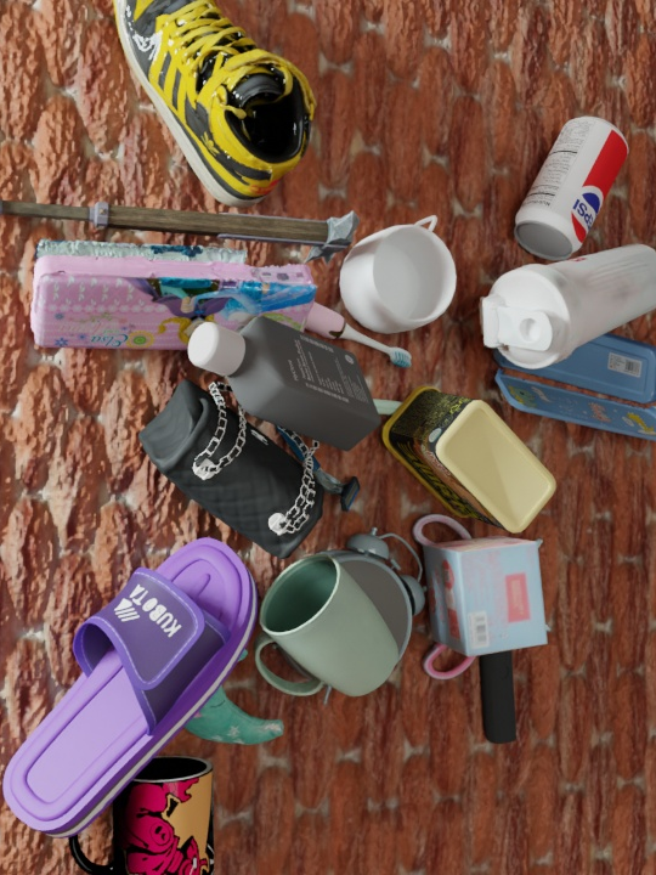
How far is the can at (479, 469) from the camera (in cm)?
101.8
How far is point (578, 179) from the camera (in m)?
1.069
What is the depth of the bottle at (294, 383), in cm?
92.5
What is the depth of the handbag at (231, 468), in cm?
91.9
